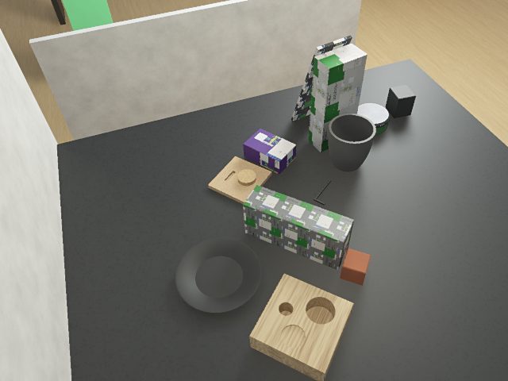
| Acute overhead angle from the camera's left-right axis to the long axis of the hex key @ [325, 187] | 54° |
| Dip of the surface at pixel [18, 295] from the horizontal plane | 90° |
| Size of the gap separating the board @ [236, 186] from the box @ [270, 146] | 9 millimeters |
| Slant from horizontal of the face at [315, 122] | 90° |
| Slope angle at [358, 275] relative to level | 89° |
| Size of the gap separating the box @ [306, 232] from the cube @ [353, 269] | 5 millimeters |
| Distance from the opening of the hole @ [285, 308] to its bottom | 31 millimeters |
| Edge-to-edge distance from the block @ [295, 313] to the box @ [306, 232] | 71 millimeters |
